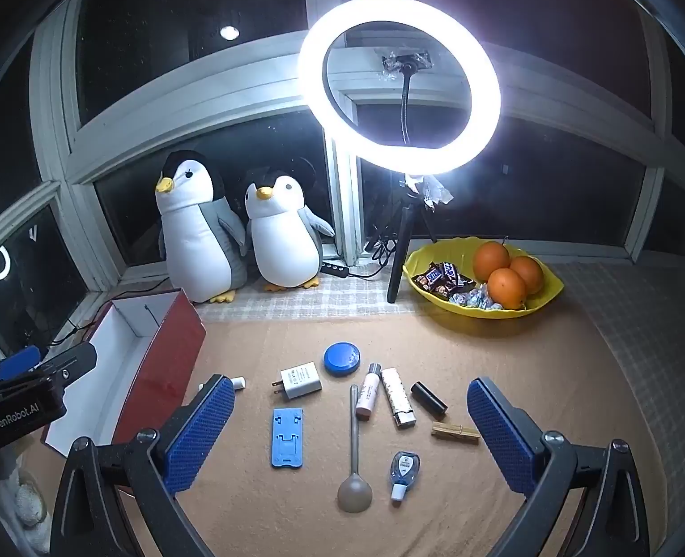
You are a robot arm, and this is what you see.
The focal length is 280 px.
Input: What distance separates the spoon at pixel column 354, row 452 from the pink tube at pixel column 368, row 392, in m?
Output: 0.079 m.
Input: Is the small blue bottle at pixel column 402, row 472 nearer to the camera than the white lighter at pixel column 397, row 403, or the other way round?
Output: The small blue bottle.
Input: Estimate how far from the lens the pink tube at pixel column 368, row 392 is. (in m)
Output: 0.319 m.
Input: how far is the black tube at pixel column 428, row 398 from the wooden clothespin at pixel column 453, row 432 in real life
(in m)
Output: 0.056 m.
Input: Estimate the camera's range to the point at column 219, row 232. (in m)
Output: 0.481 m.
Input: Judging by depth only, is the blue round tin at pixel column 342, row 359 nearer to the viewer than the blue phone stand at pixel column 286, row 438?
Output: No.
Input: What's the distance to the white charger at pixel column 299, row 379 from the camera position, in m?
Output: 0.339 m.
Input: Find the distance between the black tube at pixel column 428, row 398 and the camera. (in m)
Output: 0.307 m.
